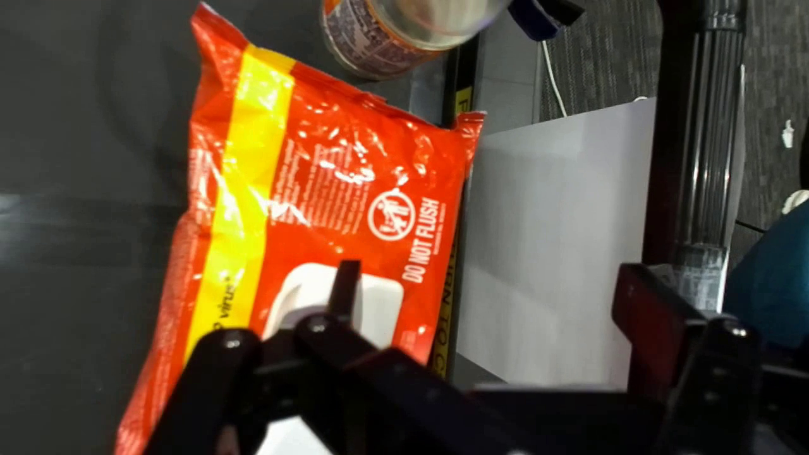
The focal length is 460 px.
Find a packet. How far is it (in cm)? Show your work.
Location: (327, 175)
Edges: (175, 231), (443, 279)
Apparent span = √((443 - 175)² + (279 - 231)²) = 272 px
Actual span ≈ 12.9 cm
Distance = focal length · actual span / apparent span = 460 · 12.9 / 272 = 21.8 cm
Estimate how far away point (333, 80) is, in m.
0.212
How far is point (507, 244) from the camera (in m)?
0.389
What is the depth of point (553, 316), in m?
0.347
